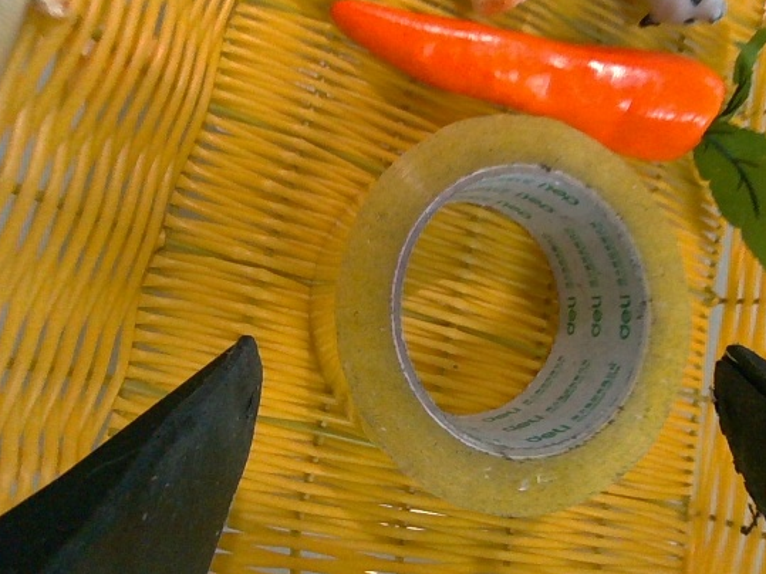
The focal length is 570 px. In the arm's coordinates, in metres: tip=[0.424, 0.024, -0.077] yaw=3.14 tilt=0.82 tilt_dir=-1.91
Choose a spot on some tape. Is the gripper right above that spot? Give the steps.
Tape: at (358, 318)
Spot straight below the gripper: (405, 364)
Error right in the picture ≈ -0.013 m
Error up in the picture ≈ 0.011 m
Picture right, in the arm's axes = (cos(yaw), sin(yaw)) = (cos(3.14), sin(3.14)) = (-1.000, 0.002)
Picture up, in the arm's axes = (-sin(yaw), cos(yaw)) = (-0.002, -1.000)
Move = error right · picture right + error up · picture up = -0.013 · (-1.000, 0.002) + 0.011 · (-0.002, -1.000) = (0.013, -0.011) m
New position = tip + move = (0.424, 0.024) + (0.013, -0.011) = (0.437, 0.013) m
Distance to move = √(0.013² + (-0.011)²) = 0.017 m
Lined up (within 0.02 m)? 0.017 < 0.02, so yes
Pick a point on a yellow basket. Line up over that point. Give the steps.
Yellow basket: at (118, 178)
Spot straight below the gripper: (405, 364)
Error right in the picture ≈ -0.073 m
Error up in the picture ≈ 0.047 m
Picture right, in the arm's axes = (cos(yaw), sin(yaw)) = (cos(3.14), sin(3.14)) = (-1.000, 0.002)
Picture up, in the arm's axes = (-sin(yaw), cos(yaw)) = (-0.002, -1.000)
Move = error right · picture right + error up · picture up = -0.073 · (-1.000, 0.002) + 0.047 · (-0.002, -1.000) = (0.073, -0.047) m
New position = tip + move = (0.424, 0.024) + (0.073, -0.047) = (0.497, -0.023) m
Distance to move = √(0.073² + (-0.047)²) = 0.087 m
Already lined up (within 0.02 m)? 0.087 ≥ 0.02, so no
